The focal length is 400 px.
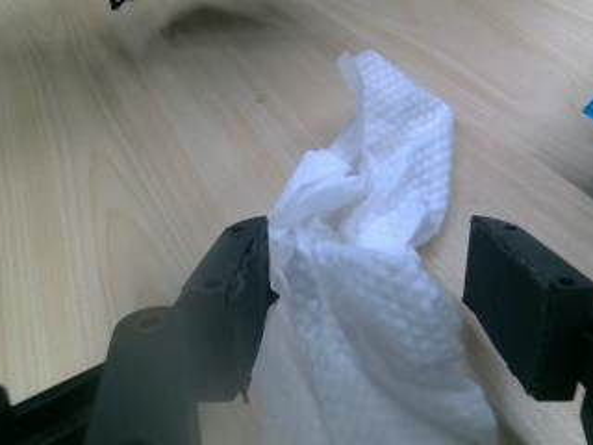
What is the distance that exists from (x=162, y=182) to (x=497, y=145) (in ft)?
0.450

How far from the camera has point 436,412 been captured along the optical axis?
78 millimetres

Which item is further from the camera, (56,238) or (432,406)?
(56,238)

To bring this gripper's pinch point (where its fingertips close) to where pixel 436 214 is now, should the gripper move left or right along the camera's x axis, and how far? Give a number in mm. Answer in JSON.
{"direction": "right", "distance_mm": 22}

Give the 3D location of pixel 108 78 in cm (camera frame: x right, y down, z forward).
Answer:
(-10.5, -8.1, 23.5)

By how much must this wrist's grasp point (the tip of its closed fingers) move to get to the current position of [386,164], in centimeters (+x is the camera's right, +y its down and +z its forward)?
(0.9, -2.5, 1.3)

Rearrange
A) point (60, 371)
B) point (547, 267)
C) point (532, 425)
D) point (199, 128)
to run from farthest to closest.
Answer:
1. point (199, 128)
2. point (60, 371)
3. point (532, 425)
4. point (547, 267)

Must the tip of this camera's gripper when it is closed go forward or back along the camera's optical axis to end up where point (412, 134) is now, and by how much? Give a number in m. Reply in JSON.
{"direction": "forward", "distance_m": 0.022}

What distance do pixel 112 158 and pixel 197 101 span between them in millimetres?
48

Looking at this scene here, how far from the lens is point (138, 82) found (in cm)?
22.6

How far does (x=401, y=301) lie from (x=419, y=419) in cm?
2.6

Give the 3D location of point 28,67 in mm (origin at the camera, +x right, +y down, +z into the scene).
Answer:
(-165, -96, 264)

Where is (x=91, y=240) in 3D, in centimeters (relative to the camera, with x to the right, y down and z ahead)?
(-8.2, 0.7, 16.9)

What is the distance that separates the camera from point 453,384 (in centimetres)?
7.8

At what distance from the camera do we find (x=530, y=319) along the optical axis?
2.63 inches

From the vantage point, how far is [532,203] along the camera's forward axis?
0.129m

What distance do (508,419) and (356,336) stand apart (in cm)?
5.2

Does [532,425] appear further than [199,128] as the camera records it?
No

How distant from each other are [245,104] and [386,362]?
148 millimetres

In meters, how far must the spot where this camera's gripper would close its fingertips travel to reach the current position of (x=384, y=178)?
0.022

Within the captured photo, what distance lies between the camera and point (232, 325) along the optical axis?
0.227 ft

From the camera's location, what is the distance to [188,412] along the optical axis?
0.048m

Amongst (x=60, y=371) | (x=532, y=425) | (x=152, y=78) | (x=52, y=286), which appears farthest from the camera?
(x=152, y=78)

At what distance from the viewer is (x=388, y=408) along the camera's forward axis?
3.17 inches

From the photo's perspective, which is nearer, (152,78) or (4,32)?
(152,78)

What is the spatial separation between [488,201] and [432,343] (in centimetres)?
7.8

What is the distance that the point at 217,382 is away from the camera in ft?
0.234
